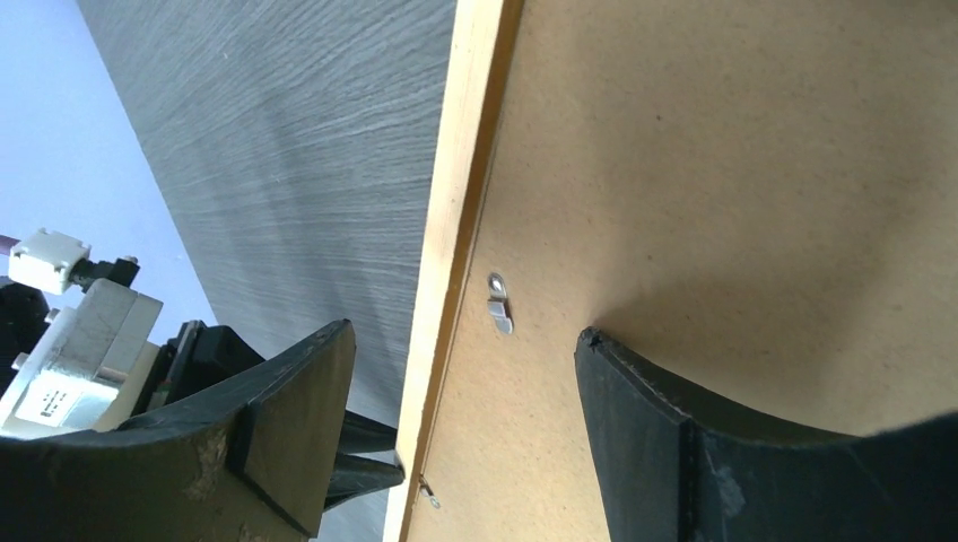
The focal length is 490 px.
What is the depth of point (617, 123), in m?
0.117
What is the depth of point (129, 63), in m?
0.396
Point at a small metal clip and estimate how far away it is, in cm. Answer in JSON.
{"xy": [497, 304], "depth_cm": 17.4}
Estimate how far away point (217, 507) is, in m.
0.071
